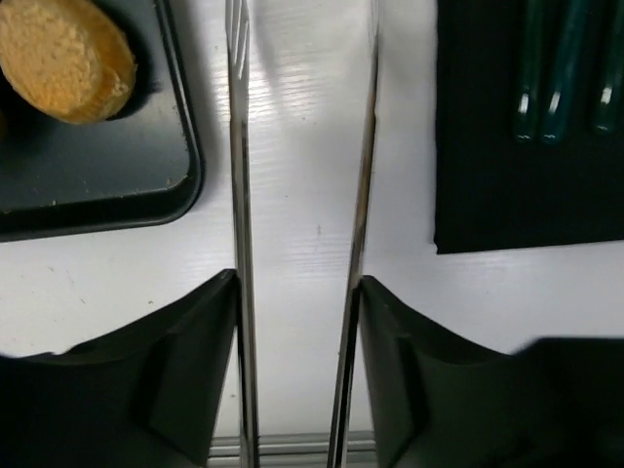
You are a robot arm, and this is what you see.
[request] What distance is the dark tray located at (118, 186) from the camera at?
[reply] 252mm
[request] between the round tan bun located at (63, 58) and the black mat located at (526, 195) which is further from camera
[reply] the black mat
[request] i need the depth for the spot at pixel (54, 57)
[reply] 189mm
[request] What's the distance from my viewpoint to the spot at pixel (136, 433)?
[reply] 70mm
